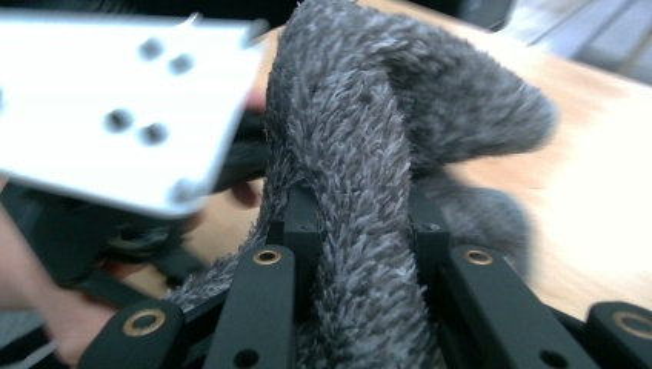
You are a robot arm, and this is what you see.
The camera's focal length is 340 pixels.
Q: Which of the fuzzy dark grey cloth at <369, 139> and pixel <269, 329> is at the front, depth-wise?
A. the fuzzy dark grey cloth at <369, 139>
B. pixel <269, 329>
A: B
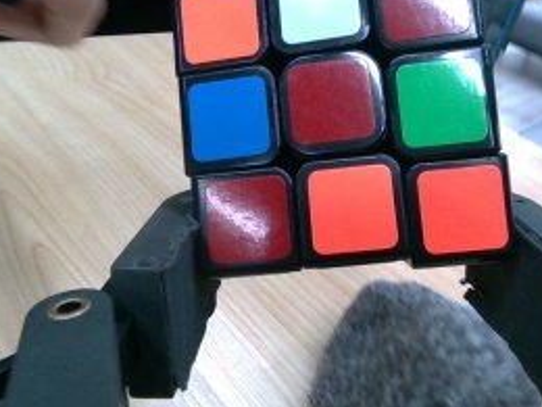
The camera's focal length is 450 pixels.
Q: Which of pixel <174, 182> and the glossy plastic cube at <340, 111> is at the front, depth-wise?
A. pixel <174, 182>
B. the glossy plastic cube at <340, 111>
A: B
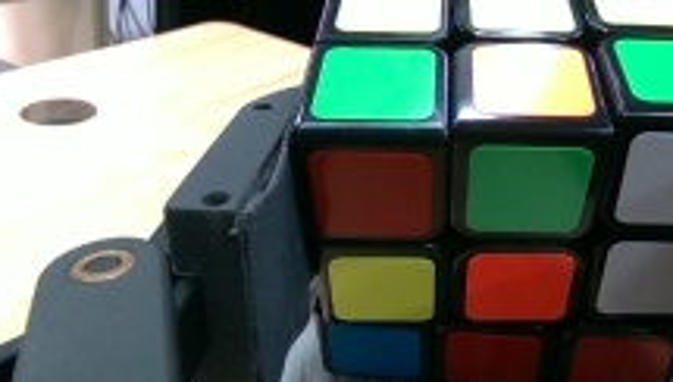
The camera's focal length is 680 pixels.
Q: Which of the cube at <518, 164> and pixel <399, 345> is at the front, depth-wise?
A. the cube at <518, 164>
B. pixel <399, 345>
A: A
